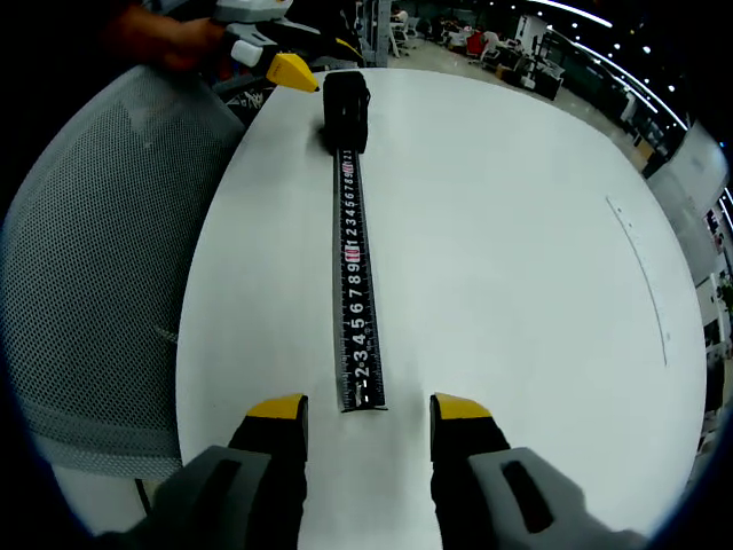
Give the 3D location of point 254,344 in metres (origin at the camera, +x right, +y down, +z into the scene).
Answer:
(-0.078, 0.041, 0.149)

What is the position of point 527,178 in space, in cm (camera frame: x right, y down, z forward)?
(19.6, -13.1, 23.2)

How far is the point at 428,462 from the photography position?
0.12 metres

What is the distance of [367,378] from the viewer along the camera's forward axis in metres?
0.13

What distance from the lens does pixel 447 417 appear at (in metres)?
0.08

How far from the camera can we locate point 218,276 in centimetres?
17.1

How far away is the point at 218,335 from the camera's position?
0.15 m

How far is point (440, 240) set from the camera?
0.19m

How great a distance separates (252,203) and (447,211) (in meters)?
0.18

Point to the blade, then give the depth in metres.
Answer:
(353, 275), 0.159 metres

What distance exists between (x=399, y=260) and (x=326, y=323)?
2.73 inches

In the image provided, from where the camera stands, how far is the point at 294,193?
20.8 cm

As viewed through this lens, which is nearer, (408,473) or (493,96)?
(408,473)

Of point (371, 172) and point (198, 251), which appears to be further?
point (371, 172)

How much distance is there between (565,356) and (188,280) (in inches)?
12.85

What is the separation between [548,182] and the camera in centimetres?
23.3

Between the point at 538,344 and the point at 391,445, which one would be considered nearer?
the point at 391,445

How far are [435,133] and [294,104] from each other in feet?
0.77

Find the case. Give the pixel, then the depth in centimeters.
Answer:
[346, 108], 18.8 centimeters
